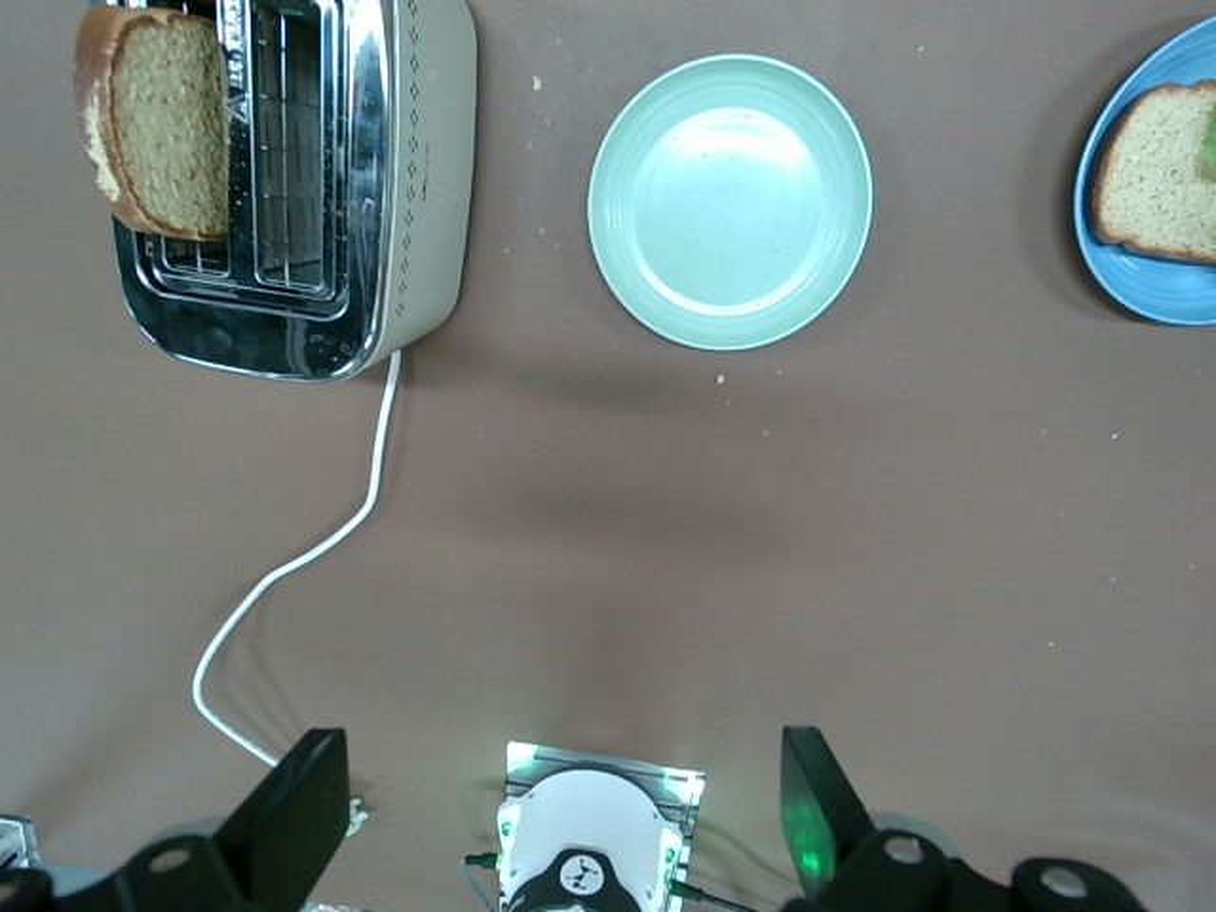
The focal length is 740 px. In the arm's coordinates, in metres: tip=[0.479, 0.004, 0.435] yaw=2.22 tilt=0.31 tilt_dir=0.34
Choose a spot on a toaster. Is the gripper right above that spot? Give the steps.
Toaster: at (352, 94)
Where the gripper would land: (652, 333)
Offset right in the image: about -0.142 m
Offset up in the image: about 0.158 m
Image right, in the arm's axes = (cos(yaw), sin(yaw)) = (cos(2.22), sin(2.22)) = (-0.605, 0.797)
Image up, in the arm's axes = (-sin(yaw), cos(yaw)) = (-0.797, -0.605)
Move = offset right * image right + offset up * image up = -0.142 * (-0.605, 0.797) + 0.158 * (-0.797, -0.605) = (-0.040, -0.209) m
Target = tip + move = (0.479, 0.004) + (-0.040, -0.209) = (0.439, -0.205) m
Length of the move = sqrt((-0.040)^2 + (-0.209)^2) = 0.213 m
Lined up (within 0.02 m)? 0.213 >= 0.02, so no
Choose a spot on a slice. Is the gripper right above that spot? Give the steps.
Slice: at (149, 65)
Where the gripper would land: (652, 333)
Offset right in the image: about -0.227 m
Offset up in the image: about 0.169 m
Image right, in the arm's axes = (cos(yaw), sin(yaw)) = (cos(2.22), sin(2.22)) = (-0.605, 0.797)
Image up, in the arm's axes = (-sin(yaw), cos(yaw)) = (-0.797, -0.605)
Move = offset right * image right + offset up * image up = -0.227 * (-0.605, 0.797) + 0.169 * (-0.797, -0.605) = (0.003, -0.283) m
Target = tip + move = (0.479, 0.004) + (0.003, -0.283) = (0.482, -0.279) m
Length of the move = sqrt(0.003^2 + (-0.283)^2) = 0.283 m
Lined up (within 0.02 m)? 0.283 >= 0.02, so no
